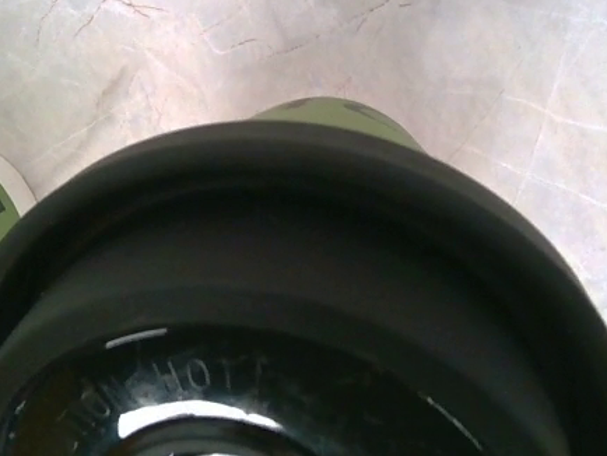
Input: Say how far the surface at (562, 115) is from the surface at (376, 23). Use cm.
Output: About 5.8cm
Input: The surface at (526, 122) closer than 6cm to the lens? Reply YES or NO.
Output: NO
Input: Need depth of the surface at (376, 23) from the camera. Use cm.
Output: About 15.2cm
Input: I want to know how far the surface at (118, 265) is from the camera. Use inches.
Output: About 2.4in
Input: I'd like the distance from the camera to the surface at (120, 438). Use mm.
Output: About 62mm
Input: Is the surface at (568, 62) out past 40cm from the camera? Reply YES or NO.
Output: NO
